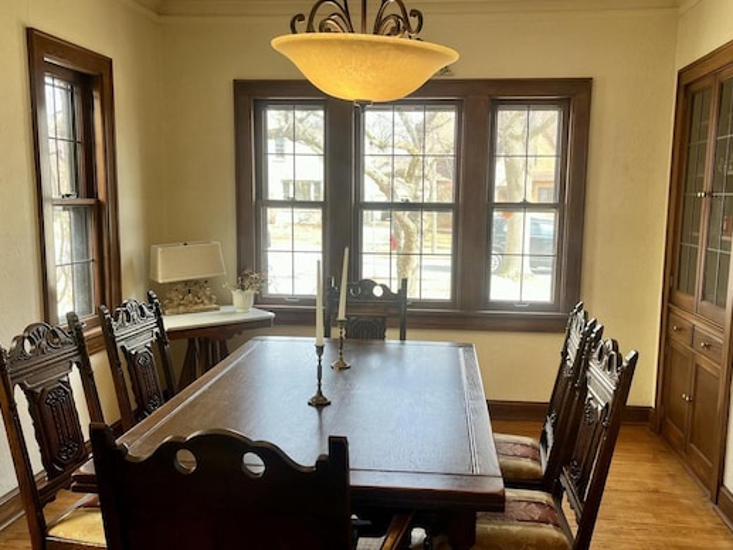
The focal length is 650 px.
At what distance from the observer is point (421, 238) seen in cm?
428

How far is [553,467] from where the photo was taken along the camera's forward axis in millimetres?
2215

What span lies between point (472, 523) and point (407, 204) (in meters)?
2.82

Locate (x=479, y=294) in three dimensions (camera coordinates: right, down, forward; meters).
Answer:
(0.74, 0.13, 4.20)

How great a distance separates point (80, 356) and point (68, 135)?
68.9 inches

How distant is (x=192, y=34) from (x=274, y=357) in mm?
2493

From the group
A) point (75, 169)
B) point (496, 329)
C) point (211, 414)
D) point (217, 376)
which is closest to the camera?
point (211, 414)

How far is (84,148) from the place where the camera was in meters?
3.59

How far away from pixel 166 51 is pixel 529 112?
236cm

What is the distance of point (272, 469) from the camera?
117 centimetres

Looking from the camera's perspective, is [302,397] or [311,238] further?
[311,238]

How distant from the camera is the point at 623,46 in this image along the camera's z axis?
3.87 metres

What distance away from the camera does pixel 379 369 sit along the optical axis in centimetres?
258

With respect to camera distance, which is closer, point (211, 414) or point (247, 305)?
point (211, 414)

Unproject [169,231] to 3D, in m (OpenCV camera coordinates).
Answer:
(-1.32, -0.29, 4.37)

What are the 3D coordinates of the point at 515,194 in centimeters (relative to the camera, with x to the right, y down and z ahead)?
(96, -52, 416)

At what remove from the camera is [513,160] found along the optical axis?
412 centimetres

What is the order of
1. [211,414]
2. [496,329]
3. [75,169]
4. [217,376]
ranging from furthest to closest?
[496,329], [75,169], [217,376], [211,414]

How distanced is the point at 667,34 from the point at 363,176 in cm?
202

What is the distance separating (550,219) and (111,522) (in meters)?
3.45

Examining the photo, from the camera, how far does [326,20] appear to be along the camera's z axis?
2.18m

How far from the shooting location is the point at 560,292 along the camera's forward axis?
163 inches

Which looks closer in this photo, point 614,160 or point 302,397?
point 302,397
